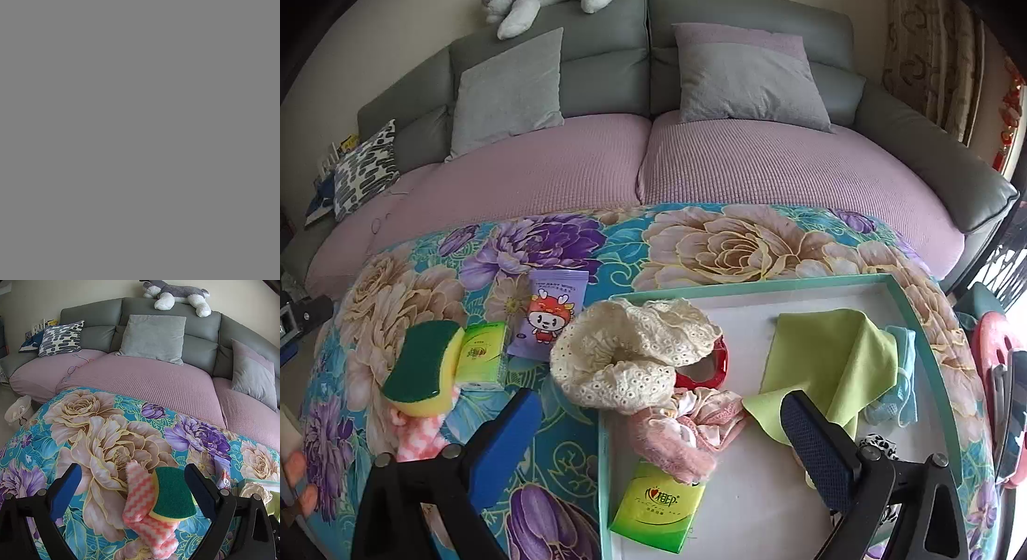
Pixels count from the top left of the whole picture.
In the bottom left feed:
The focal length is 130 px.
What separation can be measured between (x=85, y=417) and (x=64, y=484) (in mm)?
291

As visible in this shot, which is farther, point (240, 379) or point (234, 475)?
point (240, 379)

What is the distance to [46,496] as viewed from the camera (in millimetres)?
55

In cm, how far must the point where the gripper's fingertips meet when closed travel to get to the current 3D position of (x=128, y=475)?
12.3

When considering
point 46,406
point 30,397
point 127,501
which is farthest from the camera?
point 30,397

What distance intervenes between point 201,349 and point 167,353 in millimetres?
279

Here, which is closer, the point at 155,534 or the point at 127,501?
the point at 155,534

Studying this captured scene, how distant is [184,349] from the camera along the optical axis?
2.460 feet

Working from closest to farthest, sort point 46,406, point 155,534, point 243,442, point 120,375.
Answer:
point 155,534 < point 243,442 < point 46,406 < point 120,375

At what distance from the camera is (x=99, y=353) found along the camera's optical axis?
0.892 m

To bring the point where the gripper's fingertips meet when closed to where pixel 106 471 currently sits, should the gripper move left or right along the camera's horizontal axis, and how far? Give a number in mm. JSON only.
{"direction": "left", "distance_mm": 58}

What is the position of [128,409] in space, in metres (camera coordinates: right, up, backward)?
(-0.031, 0.031, -0.381)

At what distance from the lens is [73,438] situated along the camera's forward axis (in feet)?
0.937

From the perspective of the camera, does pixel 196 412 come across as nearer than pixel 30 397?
Yes

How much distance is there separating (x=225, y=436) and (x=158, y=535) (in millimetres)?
332

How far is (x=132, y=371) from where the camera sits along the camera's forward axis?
1.879 ft

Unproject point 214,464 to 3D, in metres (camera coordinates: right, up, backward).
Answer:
(0.183, -0.105, -0.273)

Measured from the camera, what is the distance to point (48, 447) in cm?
25.6

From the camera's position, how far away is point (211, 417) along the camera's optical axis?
42.6 cm

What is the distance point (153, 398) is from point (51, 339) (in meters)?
1.014

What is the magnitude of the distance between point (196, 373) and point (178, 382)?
0.760ft

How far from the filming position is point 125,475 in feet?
0.805

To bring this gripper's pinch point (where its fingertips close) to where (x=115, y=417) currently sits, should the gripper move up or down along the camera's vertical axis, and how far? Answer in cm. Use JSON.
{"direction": "up", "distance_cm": 5.1}

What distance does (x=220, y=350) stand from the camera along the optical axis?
2.350ft

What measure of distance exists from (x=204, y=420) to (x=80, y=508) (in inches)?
16.68

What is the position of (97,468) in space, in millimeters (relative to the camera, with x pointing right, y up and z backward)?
(-86, -98, -246)

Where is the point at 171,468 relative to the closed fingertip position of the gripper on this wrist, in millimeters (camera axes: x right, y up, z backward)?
(65, -44, -93)
